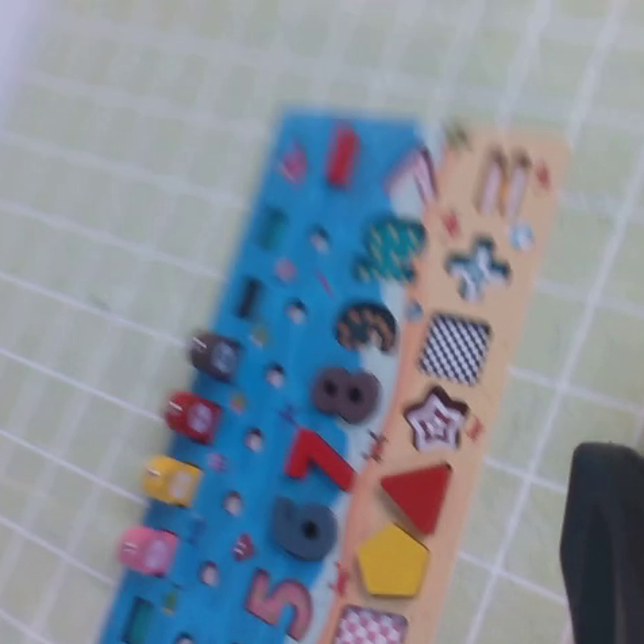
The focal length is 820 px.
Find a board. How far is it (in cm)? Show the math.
Location: (304, 351)
Endpoints: (188, 352), (487, 438)
Span in pixels = sqrt((487 - 188)^2 + (438 - 352)^2) = 311 px
Real span ≈ 17.5 cm
Depth = focal length * real span / span in pixels = 820 * 17.5 / 311 = 46.1 cm
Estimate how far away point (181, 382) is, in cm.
51.0
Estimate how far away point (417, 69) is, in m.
0.511
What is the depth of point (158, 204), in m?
0.563
